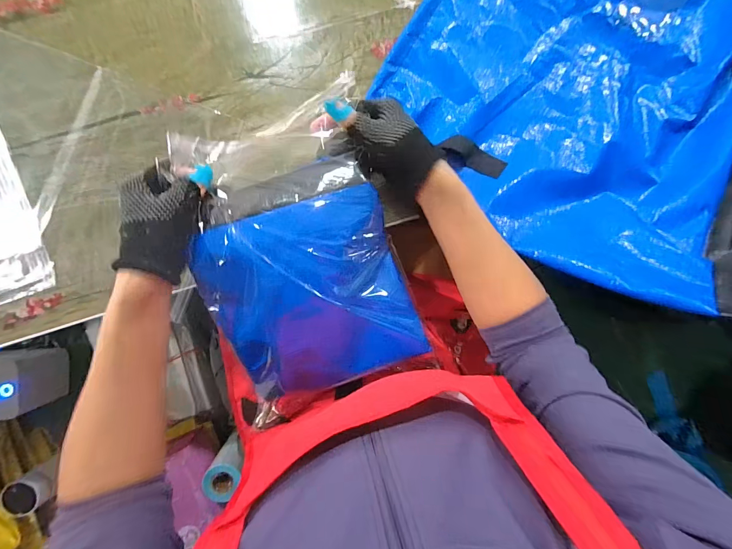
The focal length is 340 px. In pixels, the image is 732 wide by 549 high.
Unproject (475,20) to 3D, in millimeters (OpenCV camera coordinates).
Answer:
(144, -332, 446)

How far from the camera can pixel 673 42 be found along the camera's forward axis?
1.456 feet

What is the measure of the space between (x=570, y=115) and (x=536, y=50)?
100 millimetres

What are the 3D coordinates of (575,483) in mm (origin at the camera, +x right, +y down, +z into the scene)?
(122, 122, 198)

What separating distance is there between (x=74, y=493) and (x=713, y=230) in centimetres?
69.0

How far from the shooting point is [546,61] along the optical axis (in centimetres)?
45.3

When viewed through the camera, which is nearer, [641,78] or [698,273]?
[698,273]

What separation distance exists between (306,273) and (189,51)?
1.055 feet

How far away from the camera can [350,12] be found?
1.412ft

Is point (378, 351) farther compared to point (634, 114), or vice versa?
point (634, 114)

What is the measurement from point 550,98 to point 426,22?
7.37 inches

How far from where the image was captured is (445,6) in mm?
436

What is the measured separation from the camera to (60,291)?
39.5 cm

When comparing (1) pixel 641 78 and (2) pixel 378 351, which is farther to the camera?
(1) pixel 641 78

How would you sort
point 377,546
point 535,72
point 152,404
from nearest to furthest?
point 377,546
point 152,404
point 535,72

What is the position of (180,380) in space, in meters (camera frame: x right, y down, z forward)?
(-0.436, 0.250, 0.800)

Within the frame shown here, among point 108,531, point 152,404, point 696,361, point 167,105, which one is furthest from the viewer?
point 696,361

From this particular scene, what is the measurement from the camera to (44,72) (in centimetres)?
39.4

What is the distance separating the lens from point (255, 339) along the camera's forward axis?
0.337 meters

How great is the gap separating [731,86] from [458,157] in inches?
13.87

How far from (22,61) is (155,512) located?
0.508m

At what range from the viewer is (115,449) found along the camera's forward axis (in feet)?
0.916

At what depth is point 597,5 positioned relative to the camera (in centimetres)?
46.0
